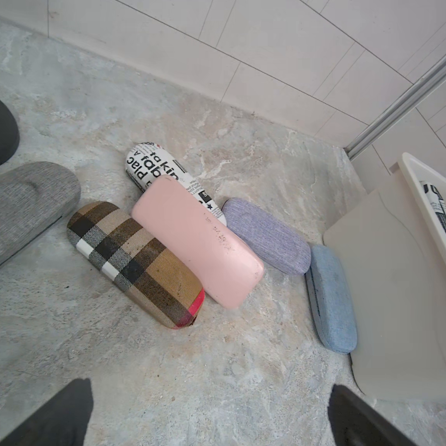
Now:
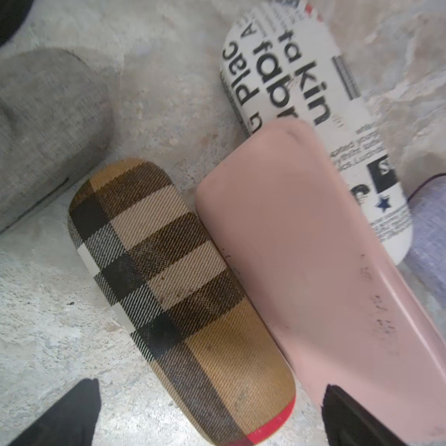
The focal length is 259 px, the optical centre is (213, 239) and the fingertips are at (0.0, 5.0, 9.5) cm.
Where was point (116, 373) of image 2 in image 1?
[104, 321]
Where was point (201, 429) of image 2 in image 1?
[164, 316]
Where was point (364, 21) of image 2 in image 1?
[180, 151]
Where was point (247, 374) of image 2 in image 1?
[178, 277]
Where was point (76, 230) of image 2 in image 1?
[75, 234]
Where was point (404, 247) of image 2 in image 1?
[224, 222]
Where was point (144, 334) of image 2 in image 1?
[124, 272]
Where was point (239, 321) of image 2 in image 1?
[168, 256]
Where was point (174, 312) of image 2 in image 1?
[137, 257]
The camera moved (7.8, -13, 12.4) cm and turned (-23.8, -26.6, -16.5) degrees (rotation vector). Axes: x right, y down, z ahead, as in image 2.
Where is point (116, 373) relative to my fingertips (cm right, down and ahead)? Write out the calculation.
Same point in image 1: (104, 321)
Lens distortion: small
Corrected for the turn = (104, 321) rotated by (23.8, 26.6, 16.5) degrees = (230, 194)
Parallax in y = 194 - 373 = -179 px
Pixels from centre = 194 - 239 = -45 px
Depth = (focal length * move down - pixels from centre * move ahead) / parallax = (259 * (-13) - (-45) * 12.4) / (-179) = (-3367 - (-558)) / (-179) = -2809 / (-179) = 15.7 cm
Right of the camera ~ -5.9 cm
Down from the camera ~ 7.6 cm
Offset = (right, down, depth) - fingertips = (-5.9, 7.6, 15.7) - (0.0, 5.0, 9.5) = (-5.9, 2.6, 6.2) cm
If I closed now, would that point be between the fingertips? no
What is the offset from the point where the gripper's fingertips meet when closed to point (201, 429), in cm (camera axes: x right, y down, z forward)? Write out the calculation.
Same point in image 1: (164, 316)
Lens distortion: small
Corrected for the turn = (164, 316) rotated by (23.8, 26.6, 16.5) degrees = (282, 207)
Parallax in y = 207 - 429 = -222 px
Pixels from centre = 207 - 239 = -32 px
Depth = (focal length * move down - pixels from centre * move ahead) / parallax = (259 * (-13) - (-32) * 12.4) / (-222) = (-3367 - (-396.8)) / (-222) = -2970.2 / (-222) = 13.4 cm
Right of the camera ~ -0.6 cm
Down from the camera ~ 9.2 cm
Offset = (right, down, depth) - fingertips = (-0.6, 9.2, 13.4) - (0.0, 5.0, 9.5) = (-0.6, 4.2, 3.9) cm
If I closed now, would that point be between the fingertips? no
